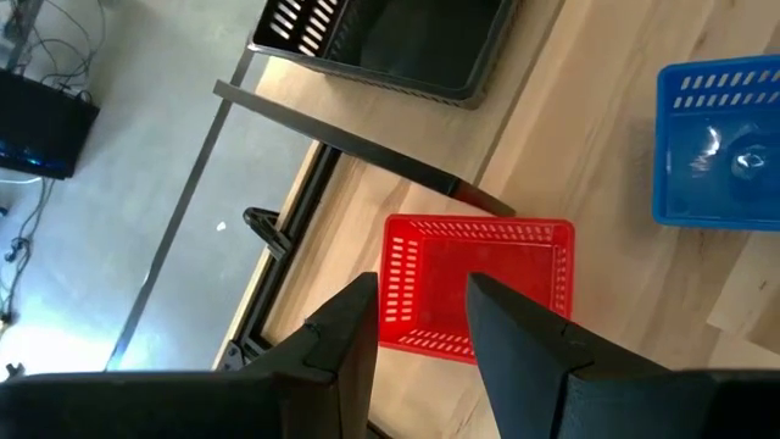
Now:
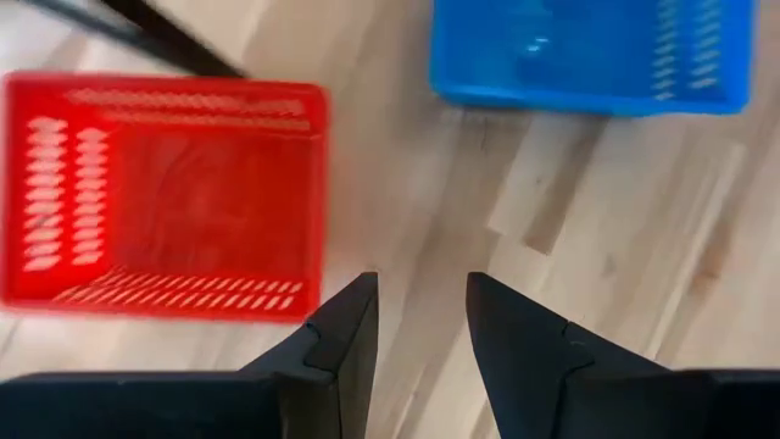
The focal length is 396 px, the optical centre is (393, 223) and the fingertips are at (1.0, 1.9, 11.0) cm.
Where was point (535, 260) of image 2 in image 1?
[761, 355]
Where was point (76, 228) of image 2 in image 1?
[403, 299]
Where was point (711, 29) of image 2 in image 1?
out of view
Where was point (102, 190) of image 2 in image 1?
[413, 278]
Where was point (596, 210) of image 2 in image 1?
out of view
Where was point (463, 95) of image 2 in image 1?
[681, 224]
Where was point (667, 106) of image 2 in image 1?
out of view
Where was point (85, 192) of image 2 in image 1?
[407, 278]
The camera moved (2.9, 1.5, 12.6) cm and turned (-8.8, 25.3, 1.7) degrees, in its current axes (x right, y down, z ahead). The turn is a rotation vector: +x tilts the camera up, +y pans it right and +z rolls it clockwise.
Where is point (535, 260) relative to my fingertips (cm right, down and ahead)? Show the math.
Same point in image 1: (761, 355)
Lens distortion: small, but the parallax is too slight for a reliable depth
Depth ≈ 24.9 cm
Right of the camera = (x - centre x) × depth / focal length = (535 - 393) × 24.9 / 396 = 8.9 cm
Down from the camera = (y - centre y) × depth / focal length = (260 - 223) × 24.9 / 396 = 2.3 cm
From the fingertips = (right, down, depth) - fingertips = (8.9, 2.3, 24.9) - (1.0, 1.9, 11.0) = (7.9, 0.4, 13.9) cm
Between the fingers? no
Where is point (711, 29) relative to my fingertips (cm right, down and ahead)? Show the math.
Same point in image 1: out of view, so can't triangulate
Depth ≈ 20.5 cm
Right of the camera ≈ 16.7 cm
Down from the camera ≈ -10.2 cm
From the fingertips = (right, down, depth) - fingertips = (16.7, -10.2, 20.5) - (1.0, 1.9, 11.0) = (15.7, -12.1, 9.5) cm
Between the fingers? no
